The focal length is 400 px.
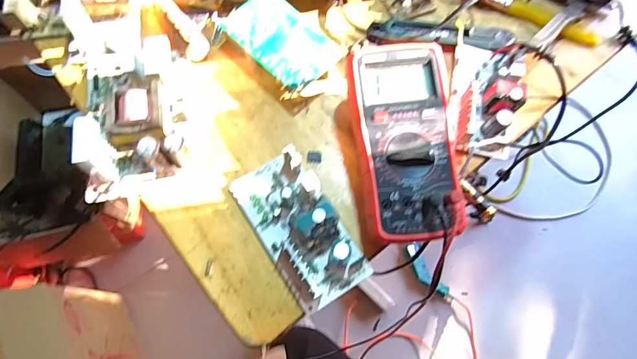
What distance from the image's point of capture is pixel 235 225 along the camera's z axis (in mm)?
391

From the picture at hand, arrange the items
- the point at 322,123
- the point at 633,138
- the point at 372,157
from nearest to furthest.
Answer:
the point at 372,157 < the point at 322,123 < the point at 633,138

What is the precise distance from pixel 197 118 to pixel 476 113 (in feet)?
0.971

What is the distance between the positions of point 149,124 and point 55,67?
171 mm

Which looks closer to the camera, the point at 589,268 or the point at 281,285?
the point at 281,285

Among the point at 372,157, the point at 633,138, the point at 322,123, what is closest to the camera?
the point at 372,157

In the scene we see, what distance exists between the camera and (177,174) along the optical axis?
405 mm

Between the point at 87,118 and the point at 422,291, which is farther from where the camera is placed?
the point at 422,291

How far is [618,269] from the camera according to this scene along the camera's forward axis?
0.928 m

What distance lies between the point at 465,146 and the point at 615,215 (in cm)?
79.8

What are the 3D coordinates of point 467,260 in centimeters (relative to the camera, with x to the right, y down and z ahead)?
(33.8, 18.4, 91.4)

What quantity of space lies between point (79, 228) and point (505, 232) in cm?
90.8

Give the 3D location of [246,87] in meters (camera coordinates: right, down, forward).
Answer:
(-0.080, -0.101, 0.447)

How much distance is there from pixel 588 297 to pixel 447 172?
0.767m

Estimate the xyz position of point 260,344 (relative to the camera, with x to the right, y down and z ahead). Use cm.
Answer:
(-5.1, 14.6, 35.7)

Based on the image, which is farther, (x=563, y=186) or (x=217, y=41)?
(x=563, y=186)

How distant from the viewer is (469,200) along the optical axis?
391 mm

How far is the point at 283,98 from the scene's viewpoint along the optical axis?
442 mm

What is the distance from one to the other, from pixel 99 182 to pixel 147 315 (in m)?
0.616

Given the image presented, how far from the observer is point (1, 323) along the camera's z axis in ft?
1.716

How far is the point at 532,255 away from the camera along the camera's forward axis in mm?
931

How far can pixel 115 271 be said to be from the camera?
2.986 feet

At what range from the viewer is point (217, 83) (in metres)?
0.447
